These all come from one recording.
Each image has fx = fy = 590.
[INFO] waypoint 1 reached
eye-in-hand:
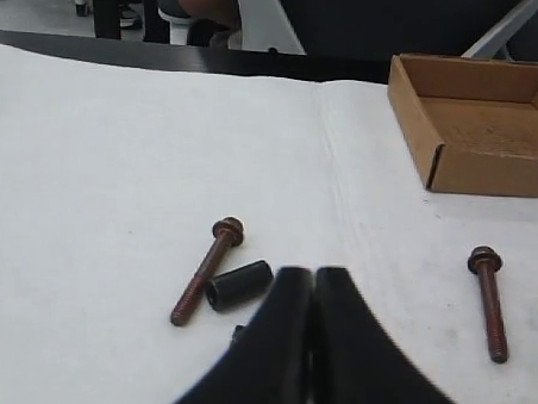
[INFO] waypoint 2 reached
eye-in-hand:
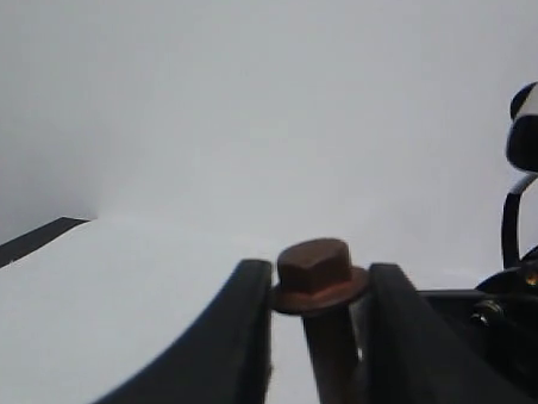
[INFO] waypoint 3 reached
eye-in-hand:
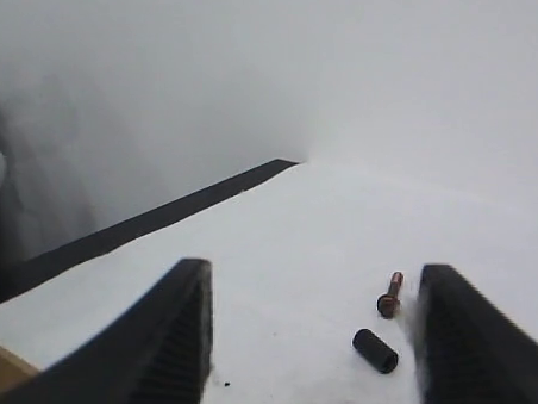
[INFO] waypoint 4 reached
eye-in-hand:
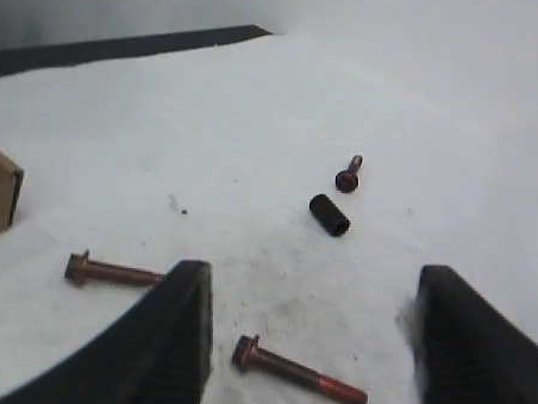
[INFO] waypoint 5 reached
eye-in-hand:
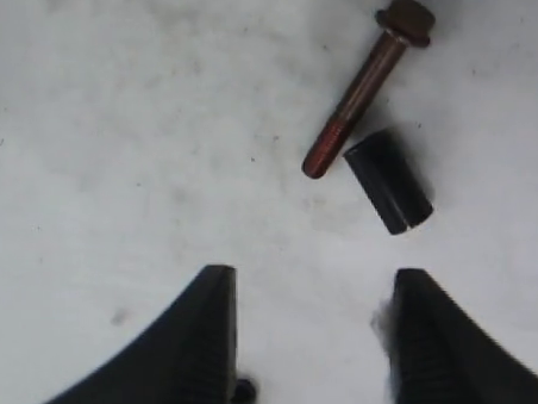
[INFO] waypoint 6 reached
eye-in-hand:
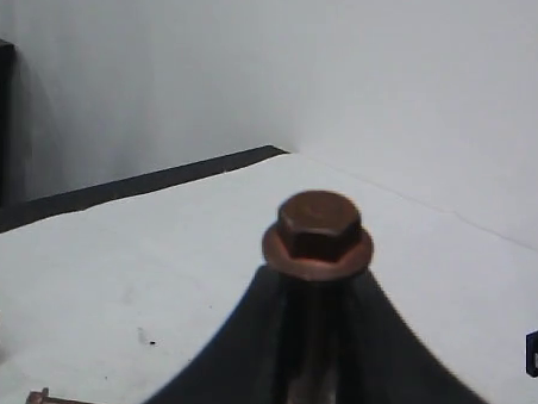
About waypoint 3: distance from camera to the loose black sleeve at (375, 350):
436 mm
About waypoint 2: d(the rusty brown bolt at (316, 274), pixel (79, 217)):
769 mm
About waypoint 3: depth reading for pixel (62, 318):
491 mm
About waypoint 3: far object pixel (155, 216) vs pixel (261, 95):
pixel (261, 95)
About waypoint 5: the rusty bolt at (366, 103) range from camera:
194 mm
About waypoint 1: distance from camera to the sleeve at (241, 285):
323 mm
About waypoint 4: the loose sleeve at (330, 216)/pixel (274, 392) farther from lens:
the loose sleeve at (330, 216)
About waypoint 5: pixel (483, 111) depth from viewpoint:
186 mm
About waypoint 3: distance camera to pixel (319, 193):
752 mm
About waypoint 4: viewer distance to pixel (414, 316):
390 mm
